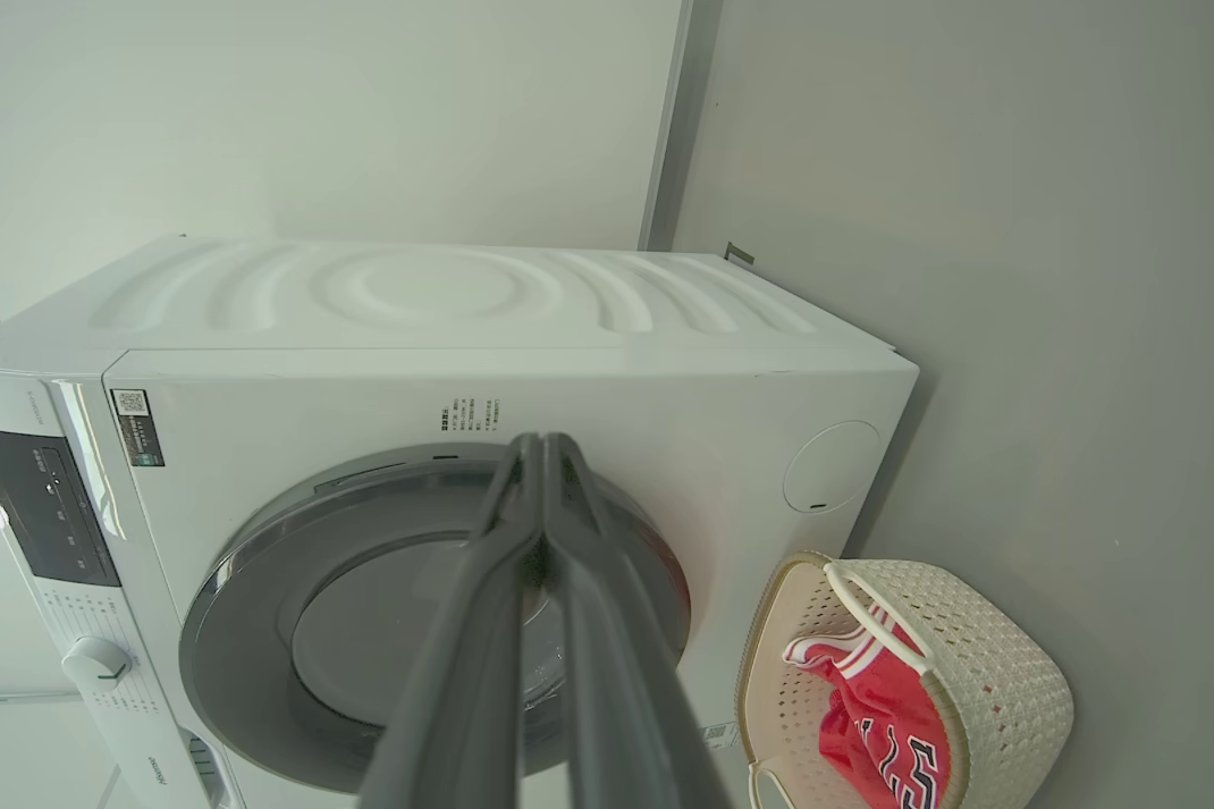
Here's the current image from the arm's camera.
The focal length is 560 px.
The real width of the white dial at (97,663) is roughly 50 mm.
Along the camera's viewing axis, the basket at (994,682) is 376 mm out.
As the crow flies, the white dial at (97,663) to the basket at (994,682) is 716 mm.
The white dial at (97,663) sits 493 mm from the camera.
